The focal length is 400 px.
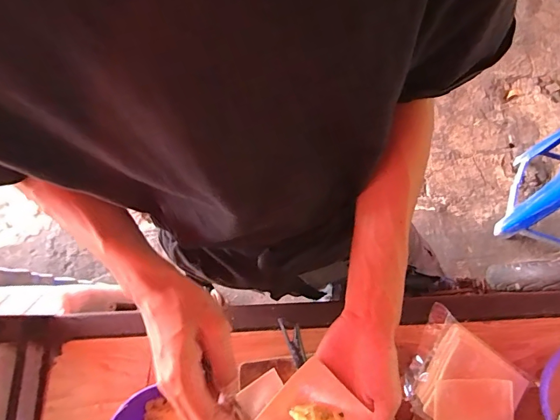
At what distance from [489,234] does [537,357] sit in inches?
36.62

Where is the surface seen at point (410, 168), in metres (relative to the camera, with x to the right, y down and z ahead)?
(0.133, -0.042, 0.384)

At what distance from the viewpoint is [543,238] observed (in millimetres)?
1201

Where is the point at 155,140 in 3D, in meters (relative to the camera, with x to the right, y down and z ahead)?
(-0.078, -0.047, 0.286)

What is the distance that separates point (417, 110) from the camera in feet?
1.23

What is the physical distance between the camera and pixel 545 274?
91.3cm

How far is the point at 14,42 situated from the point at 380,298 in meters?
0.33

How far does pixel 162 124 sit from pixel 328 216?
21.6cm

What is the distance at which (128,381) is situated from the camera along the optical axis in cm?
59.3

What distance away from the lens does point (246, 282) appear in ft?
1.59

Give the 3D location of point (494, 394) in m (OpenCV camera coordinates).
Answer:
(0.271, 0.233, 0.468)

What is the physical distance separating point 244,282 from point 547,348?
419mm

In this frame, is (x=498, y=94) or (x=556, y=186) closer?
(x=556, y=186)

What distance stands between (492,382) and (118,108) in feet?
1.65

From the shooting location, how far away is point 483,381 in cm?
47.3

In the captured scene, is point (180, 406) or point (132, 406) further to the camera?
point (132, 406)

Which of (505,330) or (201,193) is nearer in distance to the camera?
(201,193)

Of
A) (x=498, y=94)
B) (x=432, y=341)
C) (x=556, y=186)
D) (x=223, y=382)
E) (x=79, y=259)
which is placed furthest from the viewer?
(x=79, y=259)

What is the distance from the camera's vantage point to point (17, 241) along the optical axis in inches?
67.23

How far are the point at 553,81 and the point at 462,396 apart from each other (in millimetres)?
1483

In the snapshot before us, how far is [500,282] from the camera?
3.349ft

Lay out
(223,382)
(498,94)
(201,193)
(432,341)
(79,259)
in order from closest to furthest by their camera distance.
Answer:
1. (201,193)
2. (223,382)
3. (432,341)
4. (498,94)
5. (79,259)

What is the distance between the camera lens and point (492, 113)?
1440 mm
